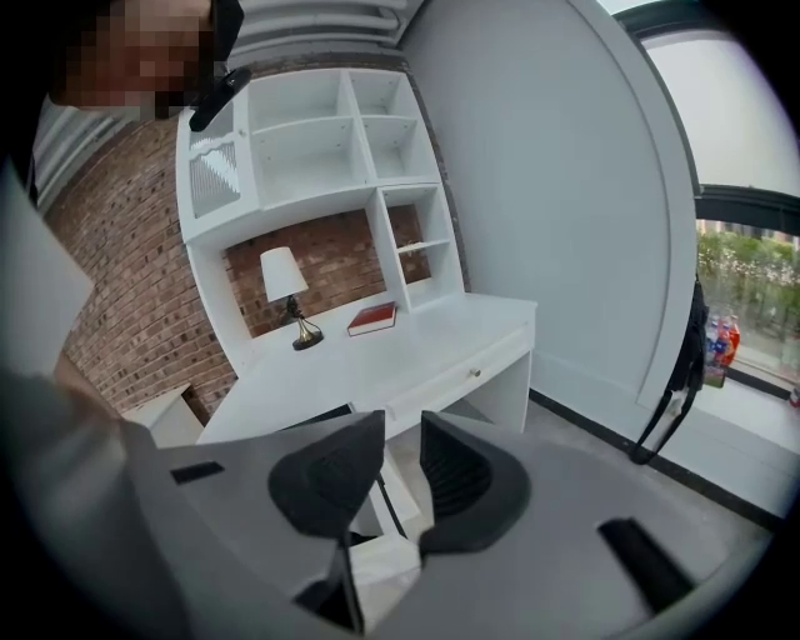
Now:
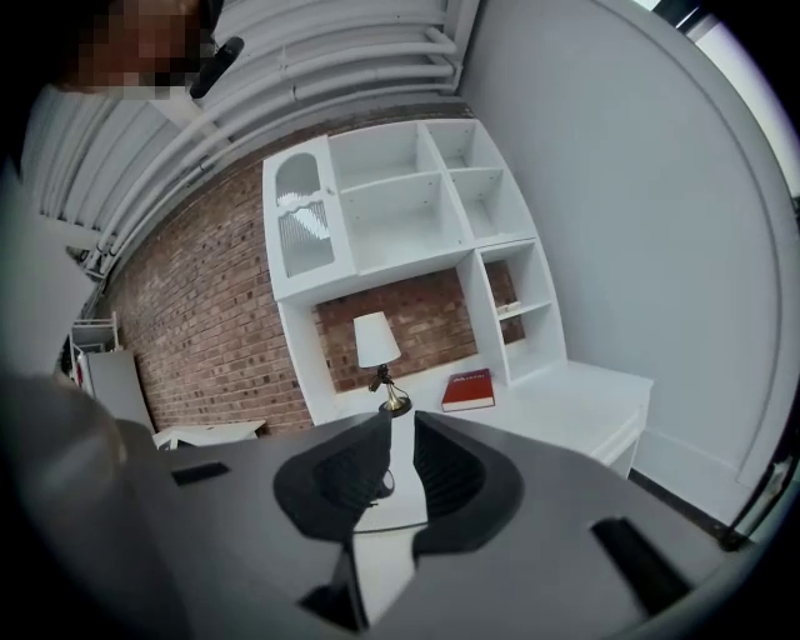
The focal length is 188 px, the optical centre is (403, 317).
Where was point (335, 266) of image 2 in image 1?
[240, 203]
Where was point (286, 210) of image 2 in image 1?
[198, 153]
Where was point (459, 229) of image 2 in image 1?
[364, 169]
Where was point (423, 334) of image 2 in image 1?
[333, 273]
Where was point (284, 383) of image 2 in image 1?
[201, 338]
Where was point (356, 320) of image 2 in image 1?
[263, 255]
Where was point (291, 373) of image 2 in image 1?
[207, 325]
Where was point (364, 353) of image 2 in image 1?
[270, 286]
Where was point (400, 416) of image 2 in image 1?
[311, 347]
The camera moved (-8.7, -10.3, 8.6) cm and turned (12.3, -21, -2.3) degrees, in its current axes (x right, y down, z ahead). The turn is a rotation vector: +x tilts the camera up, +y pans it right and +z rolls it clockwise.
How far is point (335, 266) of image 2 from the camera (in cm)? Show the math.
Same point in image 1: (240, 203)
Lens distortion: too large to triangulate
Depth by eye ≈ 57.9 cm
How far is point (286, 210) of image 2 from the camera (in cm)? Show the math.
Same point in image 1: (198, 153)
Lens distortion: too large to triangulate
Depth by eye ≈ 57.6 cm
